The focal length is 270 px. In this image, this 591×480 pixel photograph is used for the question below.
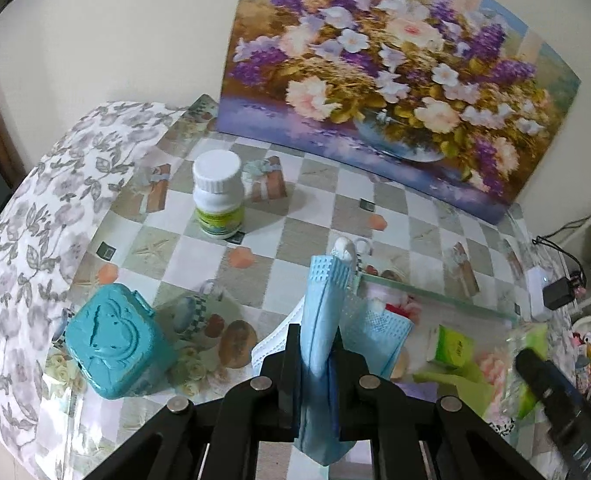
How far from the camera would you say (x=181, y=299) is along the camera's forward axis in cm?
27.8

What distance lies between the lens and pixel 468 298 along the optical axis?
0.343 metres

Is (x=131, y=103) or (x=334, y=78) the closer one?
(x=334, y=78)

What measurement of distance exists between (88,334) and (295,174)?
35.1 cm

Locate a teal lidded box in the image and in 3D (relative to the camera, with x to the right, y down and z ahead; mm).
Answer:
[113, 337], at (-143, 72, 162)

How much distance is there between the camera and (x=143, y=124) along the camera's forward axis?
437 mm

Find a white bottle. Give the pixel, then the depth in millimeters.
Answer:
(218, 194), 262 millimeters

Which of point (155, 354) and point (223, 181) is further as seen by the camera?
point (223, 181)

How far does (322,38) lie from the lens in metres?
0.313

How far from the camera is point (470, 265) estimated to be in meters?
0.378

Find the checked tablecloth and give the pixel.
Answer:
[333,207]

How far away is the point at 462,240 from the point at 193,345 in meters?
0.446

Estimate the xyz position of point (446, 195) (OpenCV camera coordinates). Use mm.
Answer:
(285, -91, 446)

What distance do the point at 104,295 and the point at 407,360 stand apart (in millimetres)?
328

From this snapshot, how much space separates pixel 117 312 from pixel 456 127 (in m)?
0.513

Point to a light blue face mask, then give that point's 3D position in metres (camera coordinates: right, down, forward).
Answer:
(326, 294), at (0.012, 0.021, 0.100)

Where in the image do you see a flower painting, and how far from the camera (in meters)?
(389, 73), 0.331 meters

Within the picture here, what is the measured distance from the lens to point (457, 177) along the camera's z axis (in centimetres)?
41.8

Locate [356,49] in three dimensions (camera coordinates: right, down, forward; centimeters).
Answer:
(8.5, -28.8, 31.7)

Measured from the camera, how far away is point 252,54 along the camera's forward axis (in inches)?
13.55

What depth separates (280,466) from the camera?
196mm

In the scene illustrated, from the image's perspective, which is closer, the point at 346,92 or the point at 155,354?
the point at 155,354
